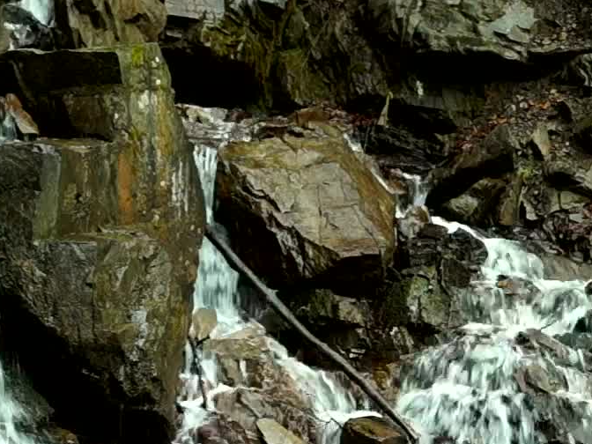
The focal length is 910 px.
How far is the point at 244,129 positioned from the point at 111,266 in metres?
5.53

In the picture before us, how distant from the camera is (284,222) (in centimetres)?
1019

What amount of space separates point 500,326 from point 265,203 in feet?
10.1

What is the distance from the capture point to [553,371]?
9.69m

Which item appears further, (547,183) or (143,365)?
(547,183)

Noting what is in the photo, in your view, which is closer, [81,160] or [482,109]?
[81,160]

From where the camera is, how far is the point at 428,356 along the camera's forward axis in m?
10.0

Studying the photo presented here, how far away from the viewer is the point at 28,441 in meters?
7.00

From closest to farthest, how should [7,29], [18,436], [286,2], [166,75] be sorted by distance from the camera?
1. [18,436]
2. [166,75]
3. [7,29]
4. [286,2]

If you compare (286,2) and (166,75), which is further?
(286,2)

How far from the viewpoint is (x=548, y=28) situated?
14.3 m

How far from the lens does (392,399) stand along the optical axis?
9578mm

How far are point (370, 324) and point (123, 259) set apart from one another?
376 cm

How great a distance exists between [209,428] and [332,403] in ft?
5.36

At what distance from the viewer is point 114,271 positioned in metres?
7.42

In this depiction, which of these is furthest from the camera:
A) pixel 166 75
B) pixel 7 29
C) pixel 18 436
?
pixel 7 29

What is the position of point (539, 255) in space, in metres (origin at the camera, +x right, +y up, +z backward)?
(3.08, -0.43, -11.77)

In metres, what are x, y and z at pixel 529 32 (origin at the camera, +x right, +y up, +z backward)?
(3.50, 2.86, -14.02)

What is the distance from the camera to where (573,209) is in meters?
12.6

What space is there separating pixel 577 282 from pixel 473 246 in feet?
4.46

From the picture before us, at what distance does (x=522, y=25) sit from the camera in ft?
46.0

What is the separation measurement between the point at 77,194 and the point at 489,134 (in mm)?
7341

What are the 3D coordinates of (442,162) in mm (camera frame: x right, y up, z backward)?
(2106, 857, -13305)
